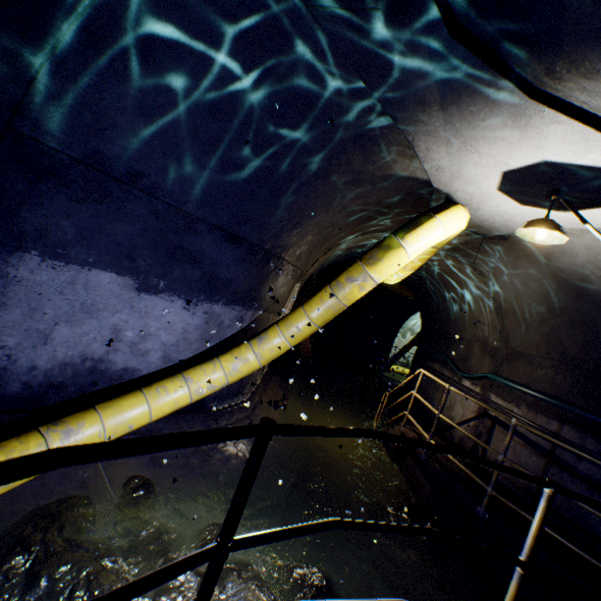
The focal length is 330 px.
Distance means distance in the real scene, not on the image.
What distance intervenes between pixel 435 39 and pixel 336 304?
2.74 m

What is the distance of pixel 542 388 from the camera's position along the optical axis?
548 centimetres

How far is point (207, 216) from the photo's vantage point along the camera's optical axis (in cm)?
394

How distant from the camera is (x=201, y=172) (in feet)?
11.9

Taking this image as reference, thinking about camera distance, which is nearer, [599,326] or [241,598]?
[241,598]

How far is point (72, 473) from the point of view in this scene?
3328mm

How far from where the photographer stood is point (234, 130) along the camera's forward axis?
341 cm

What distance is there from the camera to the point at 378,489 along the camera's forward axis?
599cm

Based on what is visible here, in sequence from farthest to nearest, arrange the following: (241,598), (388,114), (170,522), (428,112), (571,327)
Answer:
1. (571,327)
2. (170,522)
3. (388,114)
4. (428,112)
5. (241,598)

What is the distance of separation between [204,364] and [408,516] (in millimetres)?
3879

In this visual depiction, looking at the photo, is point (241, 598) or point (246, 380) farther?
point (246, 380)

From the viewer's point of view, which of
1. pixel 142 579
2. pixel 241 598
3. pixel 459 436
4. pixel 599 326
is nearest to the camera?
pixel 142 579

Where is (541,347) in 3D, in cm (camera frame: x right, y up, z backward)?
(410, -79, -559)

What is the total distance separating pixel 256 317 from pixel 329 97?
124 inches

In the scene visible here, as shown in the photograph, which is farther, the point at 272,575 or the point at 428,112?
the point at 272,575

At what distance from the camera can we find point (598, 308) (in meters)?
4.64

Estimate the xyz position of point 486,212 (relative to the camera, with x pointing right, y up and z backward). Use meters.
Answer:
(2.55, 1.22, -4.45)

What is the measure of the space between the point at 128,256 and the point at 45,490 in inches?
93.0

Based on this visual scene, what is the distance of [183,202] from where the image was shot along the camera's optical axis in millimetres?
3721

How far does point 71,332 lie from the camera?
3424mm

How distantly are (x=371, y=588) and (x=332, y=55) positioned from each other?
17.8 ft

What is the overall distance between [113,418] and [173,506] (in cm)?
119

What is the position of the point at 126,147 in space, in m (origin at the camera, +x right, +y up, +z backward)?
(-1.69, 1.49, -3.12)
